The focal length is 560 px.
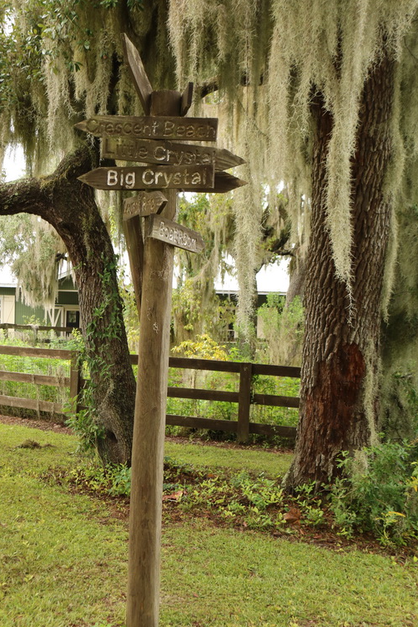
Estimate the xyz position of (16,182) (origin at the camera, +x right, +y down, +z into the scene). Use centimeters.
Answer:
(-208, -141, 594)

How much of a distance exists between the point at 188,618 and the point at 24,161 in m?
4.90

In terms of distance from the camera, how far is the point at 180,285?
34.7 ft

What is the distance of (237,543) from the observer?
13.5 feet

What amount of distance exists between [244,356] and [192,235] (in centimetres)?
596

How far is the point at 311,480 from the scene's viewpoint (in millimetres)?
4628

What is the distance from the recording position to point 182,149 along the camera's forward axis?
262 cm

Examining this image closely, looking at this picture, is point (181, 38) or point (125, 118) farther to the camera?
point (181, 38)

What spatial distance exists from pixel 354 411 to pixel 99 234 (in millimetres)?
2975

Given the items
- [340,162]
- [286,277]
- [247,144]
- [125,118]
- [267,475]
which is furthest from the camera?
[286,277]

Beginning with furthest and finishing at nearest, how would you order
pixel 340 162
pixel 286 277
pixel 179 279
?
pixel 286 277, pixel 179 279, pixel 340 162

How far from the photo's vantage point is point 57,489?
16.7 ft

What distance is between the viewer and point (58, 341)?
42.8 ft

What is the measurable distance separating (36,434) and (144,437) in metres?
5.37

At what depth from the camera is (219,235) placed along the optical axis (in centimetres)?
1041

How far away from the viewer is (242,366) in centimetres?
716

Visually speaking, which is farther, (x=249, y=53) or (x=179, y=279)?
(x=179, y=279)

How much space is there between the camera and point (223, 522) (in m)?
4.54

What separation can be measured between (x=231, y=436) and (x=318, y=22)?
5.37m

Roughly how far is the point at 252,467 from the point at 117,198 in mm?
3201

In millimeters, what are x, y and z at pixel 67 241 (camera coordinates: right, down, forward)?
(-1453, -739, 5689)

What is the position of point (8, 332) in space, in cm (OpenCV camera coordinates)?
(-577, 55, 1588)

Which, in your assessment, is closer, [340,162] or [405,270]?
[340,162]
